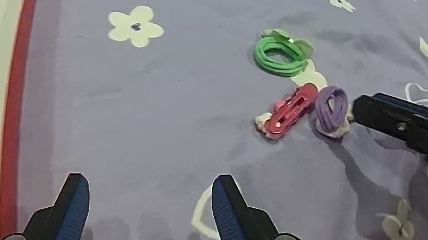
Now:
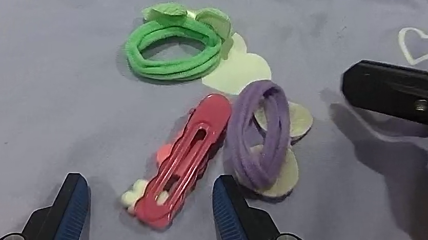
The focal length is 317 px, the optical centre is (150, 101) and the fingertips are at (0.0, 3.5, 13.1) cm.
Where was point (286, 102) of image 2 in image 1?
[346, 98]
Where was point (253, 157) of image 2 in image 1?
[328, 116]
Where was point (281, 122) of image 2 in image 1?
[342, 107]
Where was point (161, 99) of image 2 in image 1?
[270, 81]
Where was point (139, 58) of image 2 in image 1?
[263, 55]
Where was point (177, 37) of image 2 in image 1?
[281, 50]
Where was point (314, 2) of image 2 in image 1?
[356, 53]
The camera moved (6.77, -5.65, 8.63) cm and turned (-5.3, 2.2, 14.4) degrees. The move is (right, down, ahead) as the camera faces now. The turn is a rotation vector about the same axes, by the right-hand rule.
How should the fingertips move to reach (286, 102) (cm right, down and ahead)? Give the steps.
Same point in image 1: (346, 98)
Lens distortion: too large to triangulate
Depth by eye ≈ 12.8 cm
Right of the camera ≈ 5.9 cm
Down from the camera ≈ 0.0 cm
From the fingertips = (right, down, depth) - fingertips = (5.9, 0.0, 12.8) - (0.0, 3.5, 13.1) = (5.9, -3.5, -0.3) cm
Between the fingers? no
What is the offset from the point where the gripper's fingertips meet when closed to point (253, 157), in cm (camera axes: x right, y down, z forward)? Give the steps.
Same point in image 1: (328, 116)
Lens distortion: large, but it has little effect on this depth
Without the rotation = (328, 116) rotated by (5.3, -2.2, -14.4) degrees = (308, 44)
Parallax in y = 44 - 157 = -113 px
Pixels from centre = 44 - 101 = -57 px
Depth = (focal length · move down - pixels from centre · move ahead) / parallax = (317 · (-5.65) - (-57) · 8.63) / (-113) = (-1791.05 - (-491.91)) / (-113) = -1299.14 / (-113) = 11.5 cm
Right of the camera ≈ 3.9 cm
Down from the camera ≈ 2.1 cm
From the fingertips = (right, down, depth) - fingertips = (3.9, 2.1, 11.5) - (0.0, 3.5, 13.1) = (3.9, -1.4, -1.6) cm
Between the fingers? maybe
